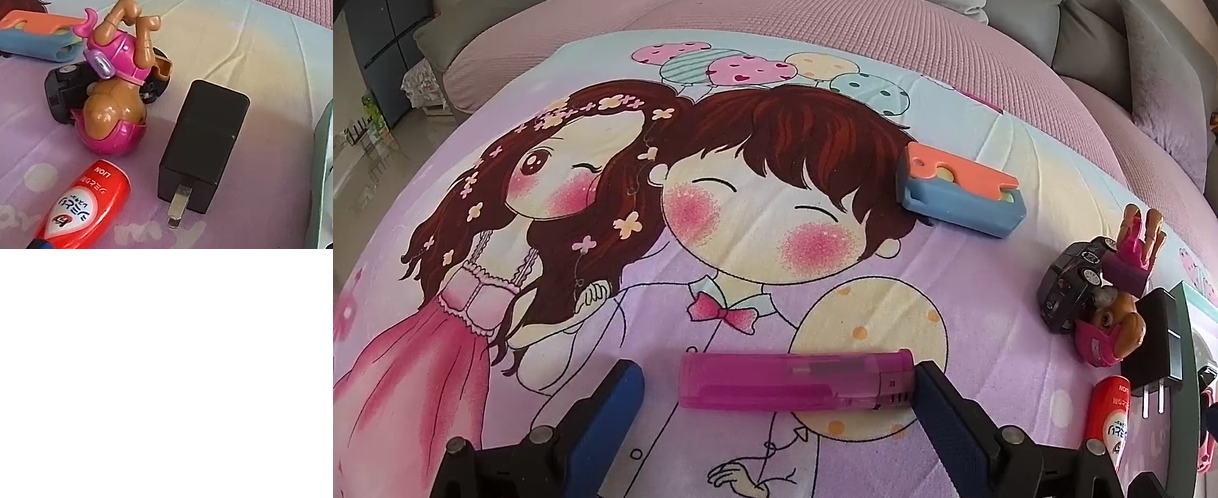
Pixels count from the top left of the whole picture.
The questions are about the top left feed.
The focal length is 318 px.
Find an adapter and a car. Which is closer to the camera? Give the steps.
Adapter: at (204, 146), depth ≈ 13.6 cm
Car: at (65, 92), depth ≈ 16.3 cm
Compare the depths: 13.6 < 16.3
Closer to the camera: adapter
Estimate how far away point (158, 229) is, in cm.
14.9
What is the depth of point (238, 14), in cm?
26.6
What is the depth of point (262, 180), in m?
0.170
